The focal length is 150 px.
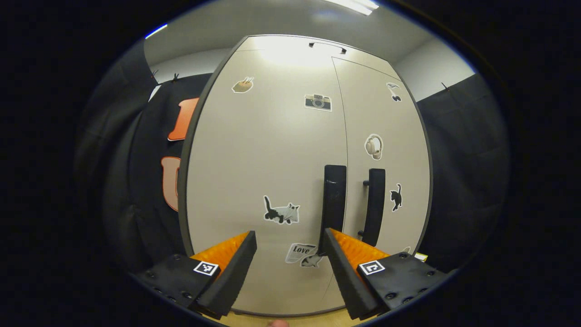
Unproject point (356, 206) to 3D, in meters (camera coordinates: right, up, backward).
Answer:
(0.104, -0.073, -0.200)

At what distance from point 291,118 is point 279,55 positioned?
0.222 meters

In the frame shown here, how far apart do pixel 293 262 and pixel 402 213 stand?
0.226m

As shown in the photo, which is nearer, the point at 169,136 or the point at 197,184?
the point at 197,184

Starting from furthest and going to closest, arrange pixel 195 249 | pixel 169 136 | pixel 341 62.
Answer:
pixel 169 136
pixel 341 62
pixel 195 249

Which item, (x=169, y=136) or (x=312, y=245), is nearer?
(x=312, y=245)

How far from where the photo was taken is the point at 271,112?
21.8 centimetres

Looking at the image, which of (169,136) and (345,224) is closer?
(345,224)

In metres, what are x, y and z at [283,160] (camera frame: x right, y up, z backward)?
(-0.010, 0.009, -0.206)

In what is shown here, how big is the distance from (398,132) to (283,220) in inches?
11.38

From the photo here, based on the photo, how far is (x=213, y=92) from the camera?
218 millimetres

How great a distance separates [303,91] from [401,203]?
0.995ft

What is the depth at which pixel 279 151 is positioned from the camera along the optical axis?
207 millimetres

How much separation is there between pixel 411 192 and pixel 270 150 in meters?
0.291

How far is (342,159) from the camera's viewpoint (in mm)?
212

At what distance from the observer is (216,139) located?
20.3 cm

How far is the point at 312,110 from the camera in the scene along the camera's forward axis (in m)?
0.224

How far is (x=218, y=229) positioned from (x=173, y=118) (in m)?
0.781

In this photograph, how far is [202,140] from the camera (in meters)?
0.201

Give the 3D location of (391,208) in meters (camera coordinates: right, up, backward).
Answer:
(0.184, -0.087, -0.205)

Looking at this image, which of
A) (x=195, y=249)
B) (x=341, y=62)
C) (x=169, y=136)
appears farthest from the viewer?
(x=169, y=136)

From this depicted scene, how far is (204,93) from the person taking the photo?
0.216m

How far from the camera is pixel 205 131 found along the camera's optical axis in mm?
204
